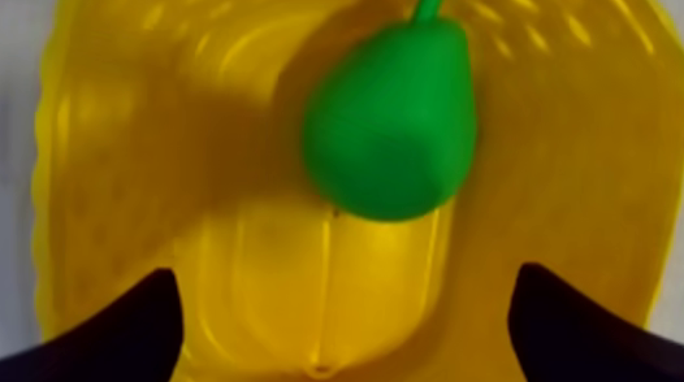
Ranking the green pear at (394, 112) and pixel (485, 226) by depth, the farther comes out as pixel (485, 226).
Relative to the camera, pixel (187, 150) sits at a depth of 191 millimeters.
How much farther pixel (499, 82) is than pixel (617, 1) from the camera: 69 millimeters.
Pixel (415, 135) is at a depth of 174 millimeters.
